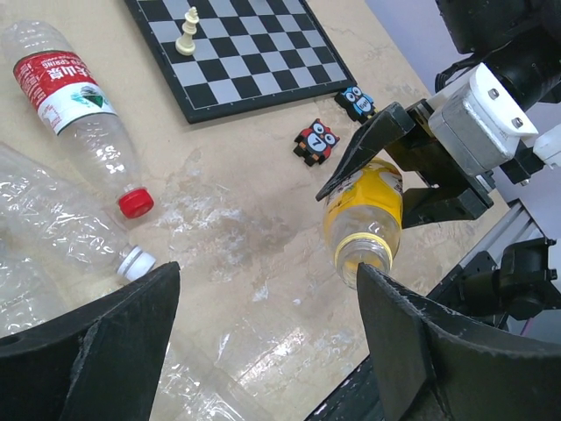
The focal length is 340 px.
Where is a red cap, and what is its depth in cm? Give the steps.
Position in the image: (137, 202)
Opposite edges: (121, 211), (150, 196)
Apparent size = √((150 - 121)² + (211 - 196)²) = 33 px
Physical size ≈ 3.1 cm
Depth = focal length × physical size / apparent size = 340 × 3.1 / 33 = 31.9 cm
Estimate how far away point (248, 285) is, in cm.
40.0
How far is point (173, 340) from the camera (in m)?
0.338
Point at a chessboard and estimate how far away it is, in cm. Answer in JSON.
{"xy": [266, 54], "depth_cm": 52.0}
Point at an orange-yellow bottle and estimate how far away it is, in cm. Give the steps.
Position in the image: (365, 206)
Opposite edges: (323, 223), (401, 223)
Apparent size = 401 - 323 = 78 px
Physical size ≈ 4.9 cm
Depth = focal length × physical size / apparent size = 340 × 4.9 / 78 = 21.4 cm
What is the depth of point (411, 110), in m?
0.238
